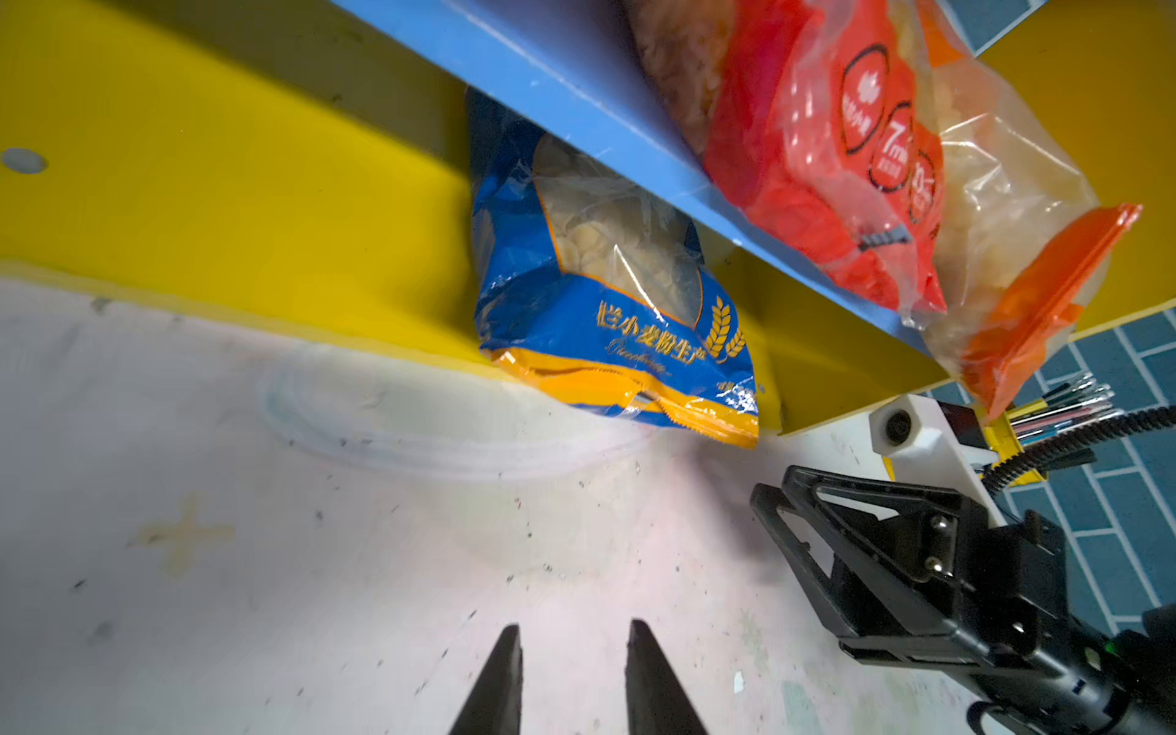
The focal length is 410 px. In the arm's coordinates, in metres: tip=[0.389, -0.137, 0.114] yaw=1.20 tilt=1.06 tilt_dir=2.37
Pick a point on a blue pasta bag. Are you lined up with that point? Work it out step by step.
Blue pasta bag: pixel (606, 317)
Spot straight below the gripper: (426, 635)
Offset right in the picture ≈ 0.042 m
Offset up in the picture ≈ 0.123 m
Picture right, in the arm's axes = (cos(yaw), sin(yaw)) = (cos(1.20), sin(1.20)) = (0.362, 0.932)
Picture up, in the arm's axes = (-sin(yaw), cos(yaw)) = (-0.932, 0.362)
Move = offset right · picture right + offset up · picture up = 0.042 · (0.362, 0.932) + 0.123 · (-0.932, 0.362) = (-0.099, 0.084) m
Target = tip + move = (0.389, -0.137) + (-0.099, 0.084) = (0.290, -0.053) m
Length of the move = √((-0.099)² + 0.084²) = 0.130 m
Lined up (within 0.02 m)? 0.130 ≥ 0.02, so no
